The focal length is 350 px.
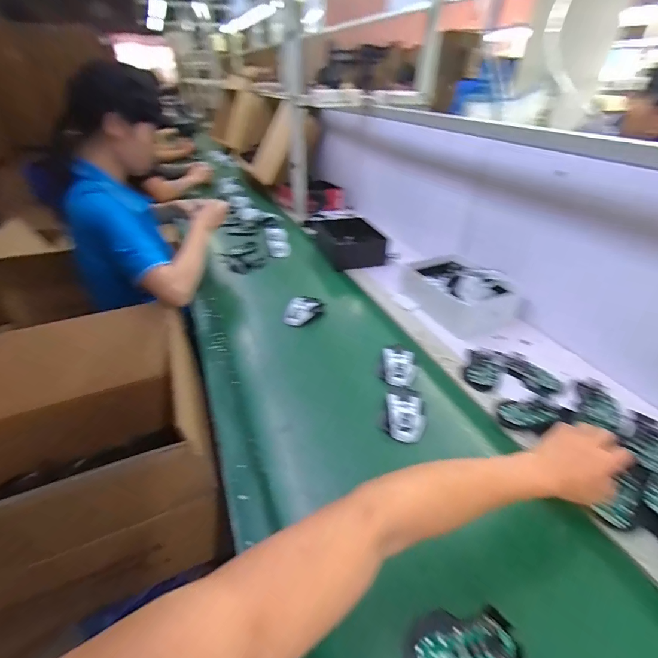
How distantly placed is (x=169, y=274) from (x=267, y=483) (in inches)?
20.08

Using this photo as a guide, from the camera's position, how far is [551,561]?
477 mm

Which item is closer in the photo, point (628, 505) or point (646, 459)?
point (628, 505)

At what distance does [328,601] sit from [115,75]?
3.774ft

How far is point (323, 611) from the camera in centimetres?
25.7

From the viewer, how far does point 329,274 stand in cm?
112.2

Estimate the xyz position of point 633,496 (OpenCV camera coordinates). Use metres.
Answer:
(0.418, 0.230, 0.486)

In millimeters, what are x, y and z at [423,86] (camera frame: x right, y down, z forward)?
(378, -973, 1420)

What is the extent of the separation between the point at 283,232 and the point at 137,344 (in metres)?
0.66

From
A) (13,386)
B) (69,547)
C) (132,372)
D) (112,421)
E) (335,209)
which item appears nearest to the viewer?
(69,547)

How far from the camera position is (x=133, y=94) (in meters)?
0.94

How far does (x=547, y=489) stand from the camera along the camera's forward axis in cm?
39.8

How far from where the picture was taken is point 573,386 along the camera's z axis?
68.0 centimetres

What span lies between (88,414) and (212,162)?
1912 millimetres

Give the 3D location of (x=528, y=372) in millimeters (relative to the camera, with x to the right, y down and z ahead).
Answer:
(395, 86, 701)

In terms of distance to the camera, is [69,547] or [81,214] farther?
[81,214]

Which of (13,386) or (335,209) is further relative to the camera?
(335,209)

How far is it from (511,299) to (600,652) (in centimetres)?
59.5

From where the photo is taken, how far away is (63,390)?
1210 millimetres

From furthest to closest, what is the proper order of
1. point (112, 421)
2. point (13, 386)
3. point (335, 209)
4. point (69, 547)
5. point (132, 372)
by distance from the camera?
1. point (335, 209)
2. point (132, 372)
3. point (13, 386)
4. point (112, 421)
5. point (69, 547)

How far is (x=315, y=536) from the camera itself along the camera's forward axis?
284 mm

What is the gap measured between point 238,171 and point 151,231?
1.06m

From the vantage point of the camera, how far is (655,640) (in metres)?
0.40
